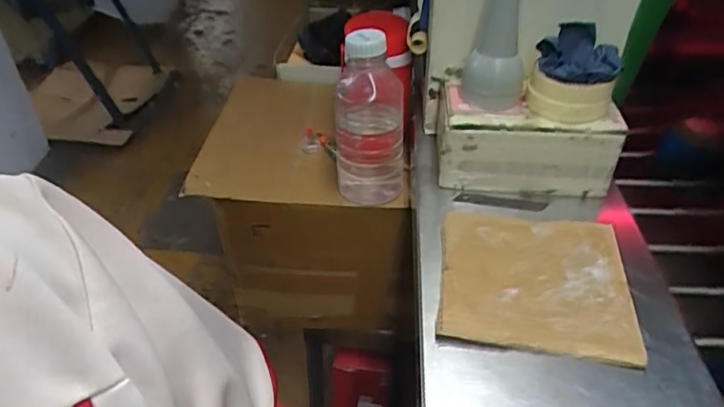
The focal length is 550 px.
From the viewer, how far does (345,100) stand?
2.211 feet

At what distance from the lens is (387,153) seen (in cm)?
73.0

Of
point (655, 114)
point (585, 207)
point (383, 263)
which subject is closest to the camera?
point (585, 207)

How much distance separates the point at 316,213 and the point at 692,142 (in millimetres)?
507

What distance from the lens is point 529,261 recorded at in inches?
21.08

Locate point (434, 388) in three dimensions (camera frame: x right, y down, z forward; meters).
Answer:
(0.059, 0.149, 0.441)

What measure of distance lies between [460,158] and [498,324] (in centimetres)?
20.7

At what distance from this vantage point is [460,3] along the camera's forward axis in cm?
67.2

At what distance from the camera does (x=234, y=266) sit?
2.850ft

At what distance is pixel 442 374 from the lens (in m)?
0.450

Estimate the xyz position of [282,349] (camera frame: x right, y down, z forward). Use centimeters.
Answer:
(-20.4, 37.4, 140.4)

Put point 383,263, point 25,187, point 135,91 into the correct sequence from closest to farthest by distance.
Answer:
1. point 25,187
2. point 383,263
3. point 135,91

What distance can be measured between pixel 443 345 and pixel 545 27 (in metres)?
0.362

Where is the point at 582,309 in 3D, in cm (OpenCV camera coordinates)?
(19.8, 9.5, 49.2)

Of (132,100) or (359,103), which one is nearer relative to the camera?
(359,103)

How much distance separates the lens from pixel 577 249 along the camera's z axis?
55.4cm

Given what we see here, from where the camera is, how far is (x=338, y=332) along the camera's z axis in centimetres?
98.0

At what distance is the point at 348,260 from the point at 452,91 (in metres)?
0.311

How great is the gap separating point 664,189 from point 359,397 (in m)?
0.686

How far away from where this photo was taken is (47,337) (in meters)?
0.150

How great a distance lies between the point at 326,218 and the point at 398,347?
0.333 m

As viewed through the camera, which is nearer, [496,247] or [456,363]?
[456,363]

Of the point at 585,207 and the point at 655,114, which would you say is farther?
the point at 655,114
